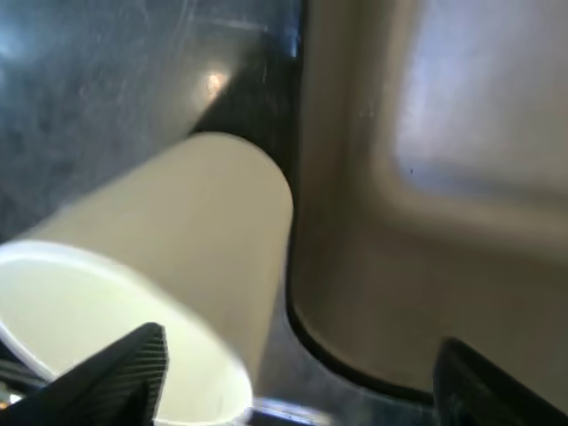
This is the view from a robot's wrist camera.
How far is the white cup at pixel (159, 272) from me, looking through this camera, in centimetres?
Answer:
Roughly 8.4 cm.
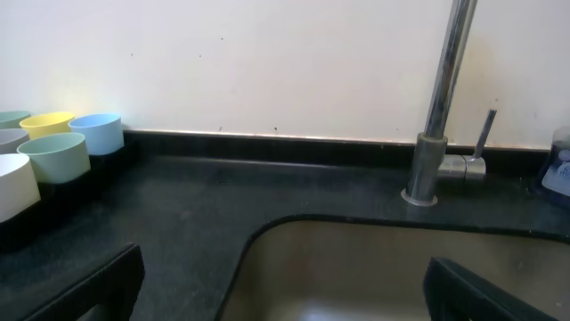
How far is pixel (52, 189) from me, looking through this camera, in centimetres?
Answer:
Roughly 36.9 cm.
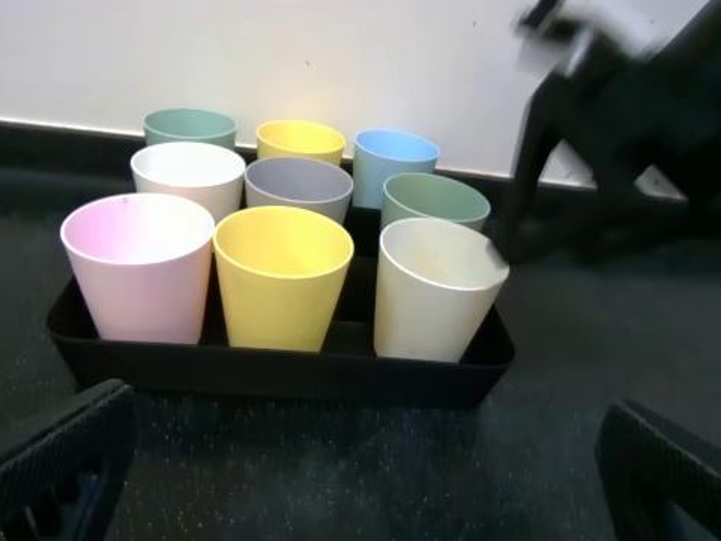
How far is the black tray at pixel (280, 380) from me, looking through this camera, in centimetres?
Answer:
Roughly 26.8 cm.
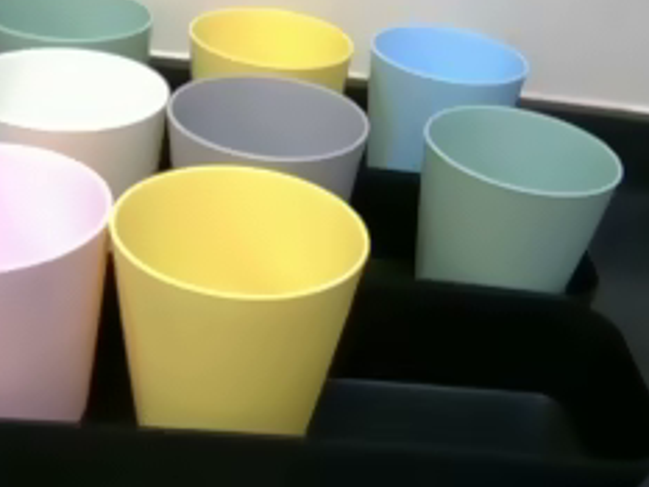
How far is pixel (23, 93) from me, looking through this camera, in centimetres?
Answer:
Roughly 35.7 cm.
